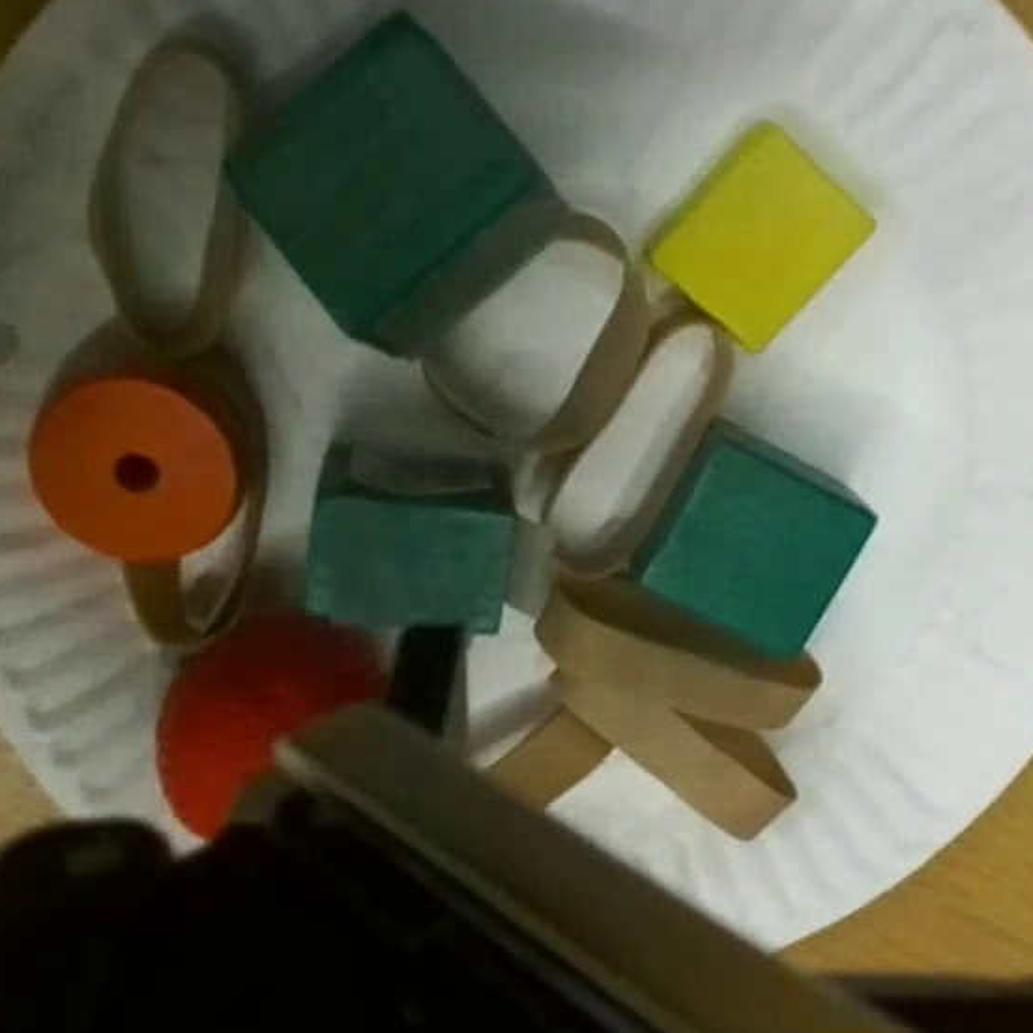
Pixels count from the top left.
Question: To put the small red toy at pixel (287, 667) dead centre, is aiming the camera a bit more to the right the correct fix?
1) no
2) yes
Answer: 1) no

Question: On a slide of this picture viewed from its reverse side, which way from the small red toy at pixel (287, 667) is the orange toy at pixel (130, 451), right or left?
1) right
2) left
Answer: 1) right

